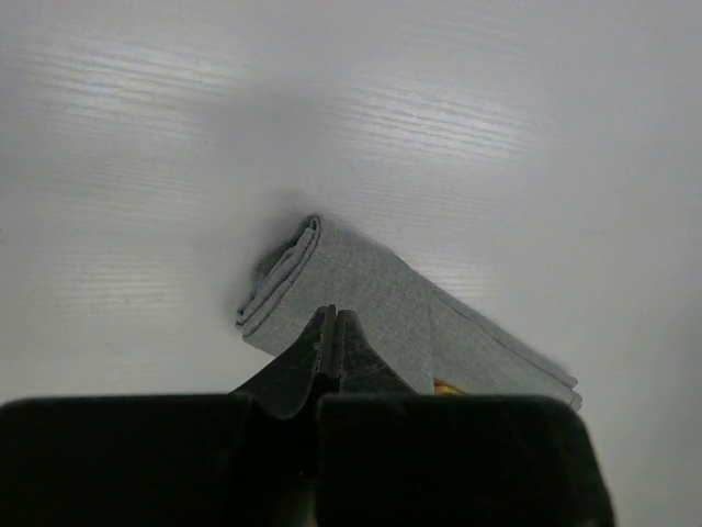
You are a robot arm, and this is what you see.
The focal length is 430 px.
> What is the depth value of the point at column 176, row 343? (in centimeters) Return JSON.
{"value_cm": 25.1}
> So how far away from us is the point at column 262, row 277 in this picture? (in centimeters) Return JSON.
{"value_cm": 25.0}
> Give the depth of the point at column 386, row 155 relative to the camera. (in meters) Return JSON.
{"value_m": 0.247}
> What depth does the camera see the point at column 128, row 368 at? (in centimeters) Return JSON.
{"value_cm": 24.8}
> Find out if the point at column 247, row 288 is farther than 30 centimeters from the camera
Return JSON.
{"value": false}
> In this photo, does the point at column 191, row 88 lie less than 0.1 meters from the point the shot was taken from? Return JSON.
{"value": false}
